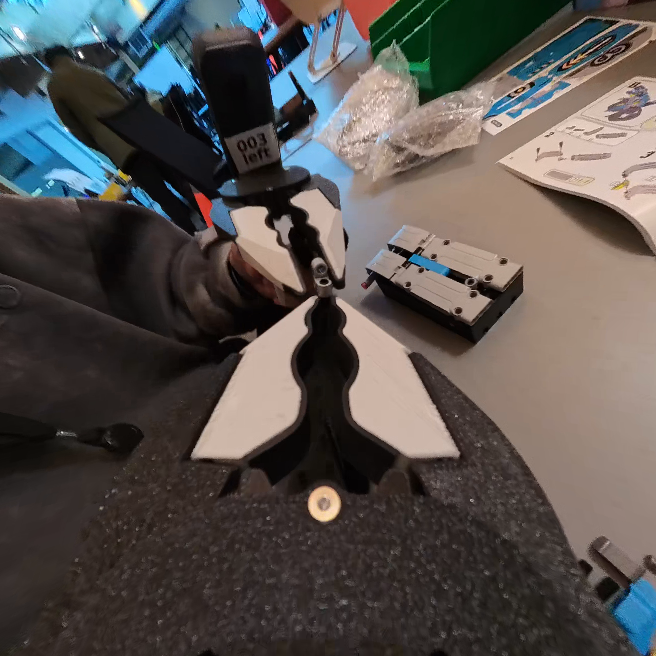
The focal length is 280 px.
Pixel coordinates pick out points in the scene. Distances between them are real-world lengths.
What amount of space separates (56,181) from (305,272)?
418.7cm

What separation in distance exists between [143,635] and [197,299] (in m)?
0.351

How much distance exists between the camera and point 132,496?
0.056m

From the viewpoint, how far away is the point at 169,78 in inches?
171.80

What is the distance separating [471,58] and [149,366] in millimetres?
606

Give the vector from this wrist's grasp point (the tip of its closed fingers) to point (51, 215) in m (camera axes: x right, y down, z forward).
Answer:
(-0.317, -0.114, 0.164)

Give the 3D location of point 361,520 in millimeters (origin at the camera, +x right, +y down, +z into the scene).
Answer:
(6, 34, 49)

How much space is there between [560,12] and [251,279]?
1.858ft

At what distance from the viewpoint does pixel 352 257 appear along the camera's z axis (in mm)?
345

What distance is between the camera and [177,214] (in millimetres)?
1751

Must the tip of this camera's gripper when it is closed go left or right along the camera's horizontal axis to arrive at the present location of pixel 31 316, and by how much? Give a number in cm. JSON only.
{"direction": "left", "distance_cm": 28.9}

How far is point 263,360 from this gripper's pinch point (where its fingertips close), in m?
0.069

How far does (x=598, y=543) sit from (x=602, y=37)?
0.500 metres

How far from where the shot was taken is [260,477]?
0.059m

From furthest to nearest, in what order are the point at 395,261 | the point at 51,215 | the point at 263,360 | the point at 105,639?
the point at 51,215, the point at 395,261, the point at 263,360, the point at 105,639

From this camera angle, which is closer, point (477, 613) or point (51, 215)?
point (477, 613)

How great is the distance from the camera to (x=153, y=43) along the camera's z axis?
4.468 meters

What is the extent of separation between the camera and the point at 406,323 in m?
0.254

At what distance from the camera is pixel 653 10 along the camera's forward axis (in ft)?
0.963

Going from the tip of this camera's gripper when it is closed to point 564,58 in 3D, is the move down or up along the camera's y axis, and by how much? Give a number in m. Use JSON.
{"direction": "up", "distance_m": 0.305}

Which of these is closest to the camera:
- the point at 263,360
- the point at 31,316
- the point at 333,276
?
the point at 263,360

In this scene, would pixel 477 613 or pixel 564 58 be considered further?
pixel 564 58

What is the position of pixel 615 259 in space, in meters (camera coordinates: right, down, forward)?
(0.200, -0.047, 0.192)

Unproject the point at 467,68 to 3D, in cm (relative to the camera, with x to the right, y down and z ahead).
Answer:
(20.3, -37.8, 40.0)

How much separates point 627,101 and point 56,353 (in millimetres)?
586

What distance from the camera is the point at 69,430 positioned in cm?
25.2

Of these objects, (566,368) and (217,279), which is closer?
(566,368)
